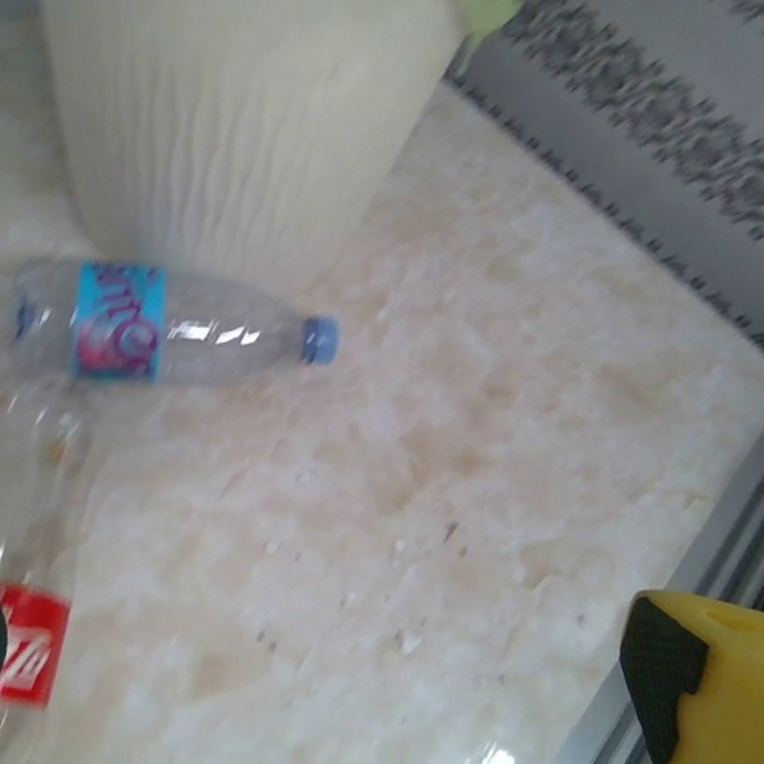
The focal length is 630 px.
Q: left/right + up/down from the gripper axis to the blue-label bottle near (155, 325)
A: left 3.5 inches / down 2.0 inches
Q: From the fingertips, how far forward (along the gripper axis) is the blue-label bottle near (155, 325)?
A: 10.3 inches
